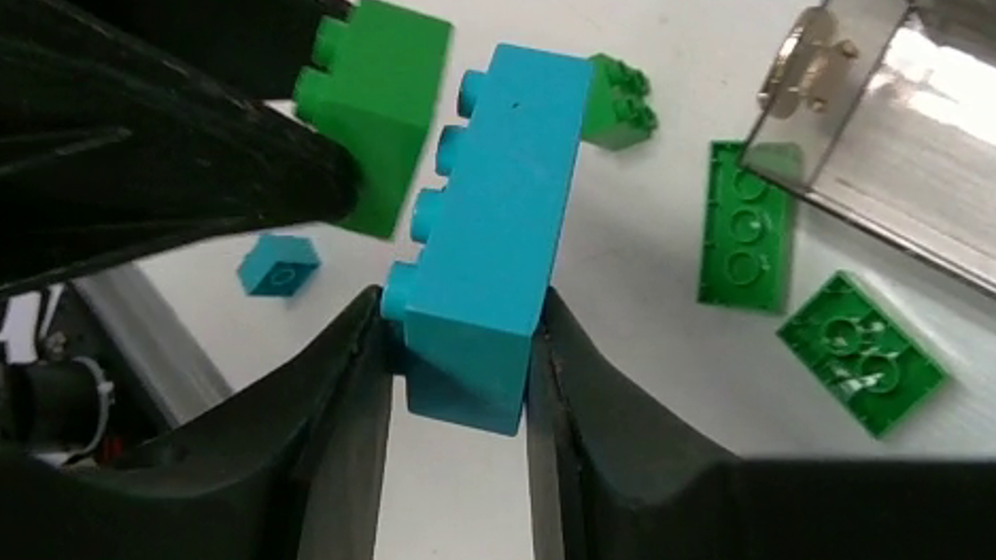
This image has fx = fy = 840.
Were the wrist camera rolled upside down about its lens axis, would the small green lego seen at (x=867, y=361) show up to the left or right of the cyan lego seen at (x=466, y=306)? Answer in JSON.
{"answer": "left"}
If x runs from the photo's left edge rightward, is the cyan lego seen at (x=466, y=306)'s x minus the small green lego seen at (x=867, y=361)'s x negative? Answer in JSON.
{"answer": "yes"}
With only the camera's flash lighting them and equally reflective surfaces, which should I tell someone will look dimmer, the small green lego seen at (x=867, y=361) or the cyan lego seen at (x=466, y=306)? Answer in JSON.
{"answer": "the small green lego"}
Someone says the cyan lego seen at (x=466, y=306) is nearer to the camera than the small green lego seen at (x=867, y=361). Are they right? Answer in JSON.
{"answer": "yes"}
